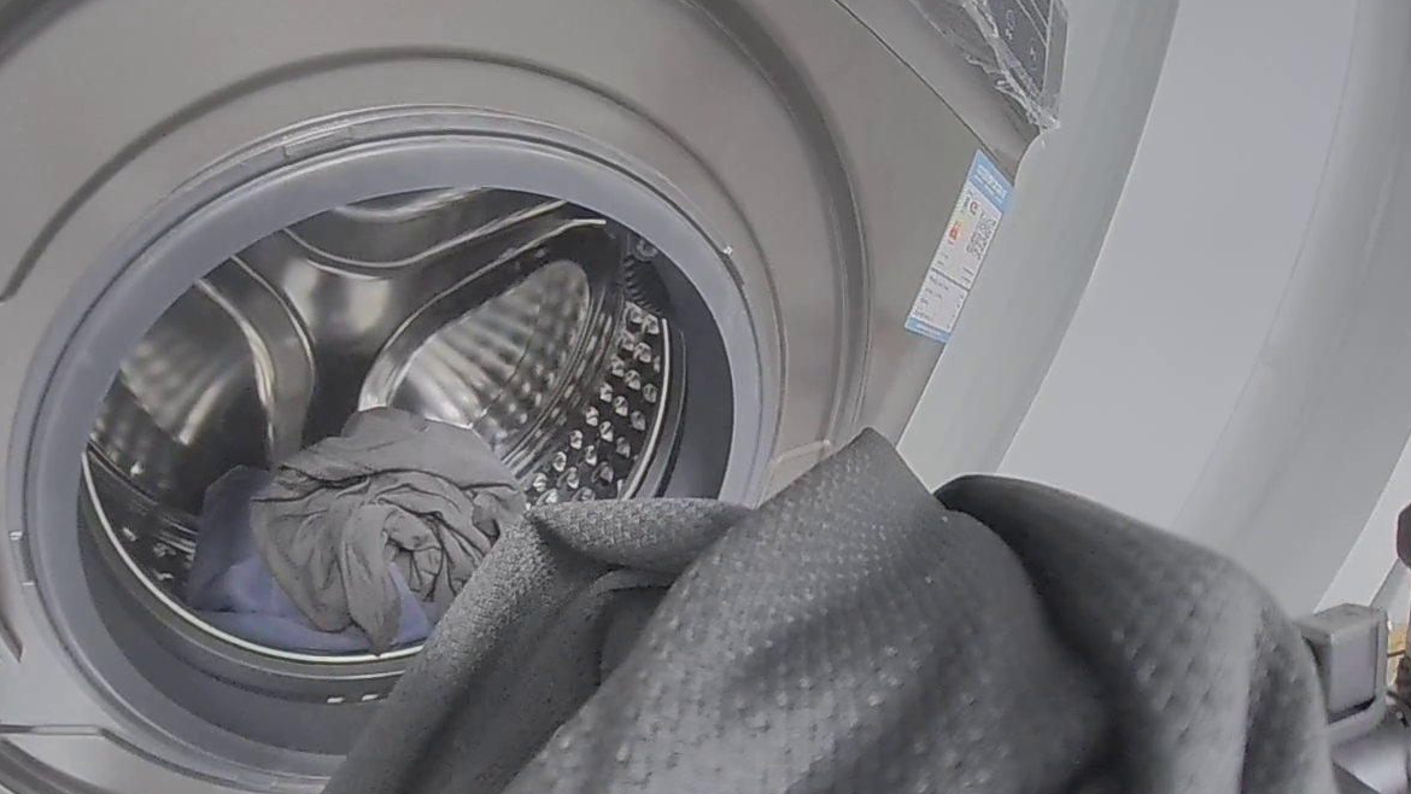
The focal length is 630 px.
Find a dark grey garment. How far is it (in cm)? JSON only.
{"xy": [407, 494], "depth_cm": 38.8}
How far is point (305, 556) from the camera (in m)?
0.354
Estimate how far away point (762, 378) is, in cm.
30.5
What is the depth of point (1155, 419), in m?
1.864
